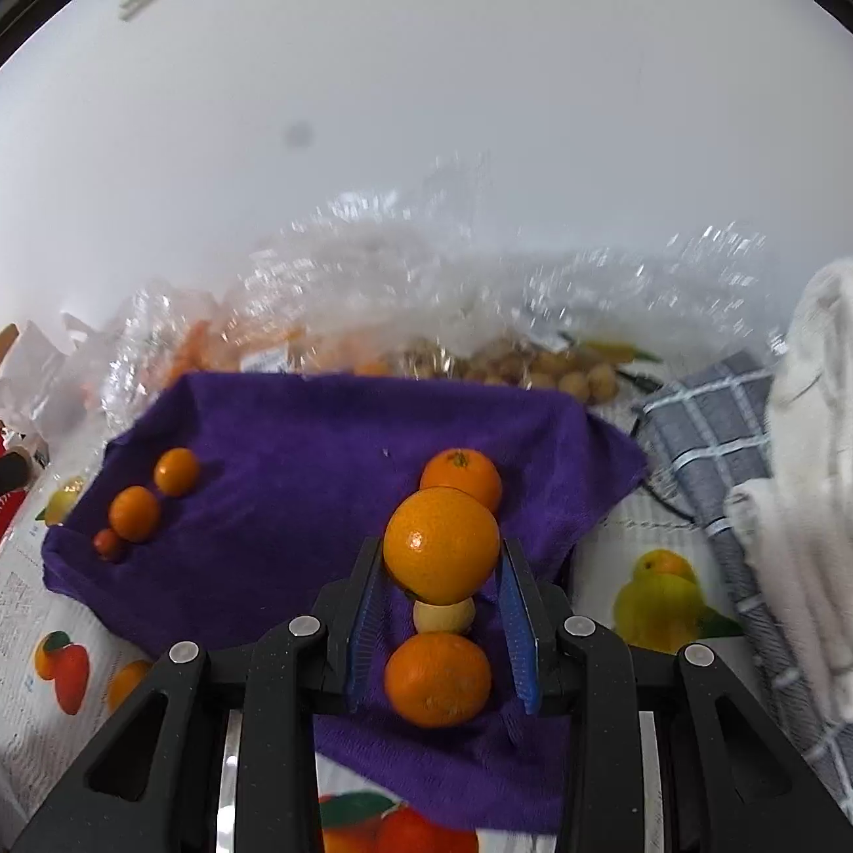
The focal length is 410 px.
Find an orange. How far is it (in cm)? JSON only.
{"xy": [439, 540], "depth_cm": 10.1}
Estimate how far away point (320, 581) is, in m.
0.196
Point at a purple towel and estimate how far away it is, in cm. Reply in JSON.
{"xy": [308, 466], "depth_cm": 25.6}
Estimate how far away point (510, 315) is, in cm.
21.6
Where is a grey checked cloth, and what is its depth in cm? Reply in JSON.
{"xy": [701, 430], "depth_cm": 19.6}
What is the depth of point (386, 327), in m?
0.272
